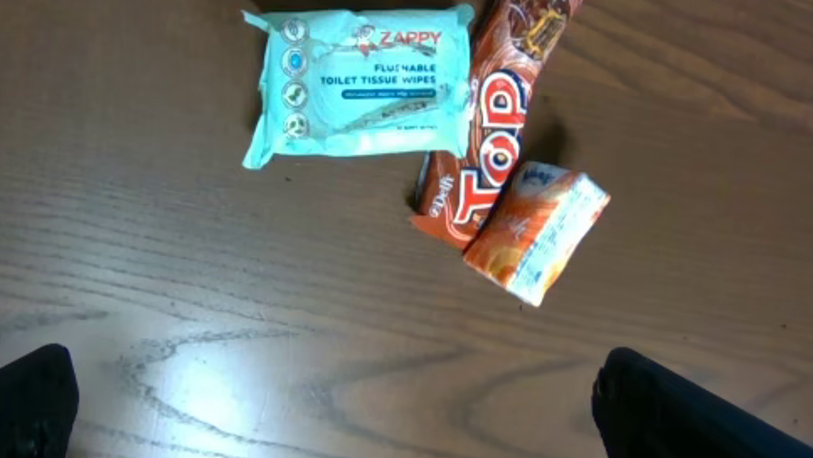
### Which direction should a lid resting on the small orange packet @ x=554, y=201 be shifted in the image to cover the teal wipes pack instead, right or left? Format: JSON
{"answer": "left"}

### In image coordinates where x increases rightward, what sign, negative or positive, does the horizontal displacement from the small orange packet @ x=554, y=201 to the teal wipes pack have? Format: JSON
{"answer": "negative"}

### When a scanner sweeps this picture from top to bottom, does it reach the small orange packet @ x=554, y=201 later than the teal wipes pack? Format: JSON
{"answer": "yes"}

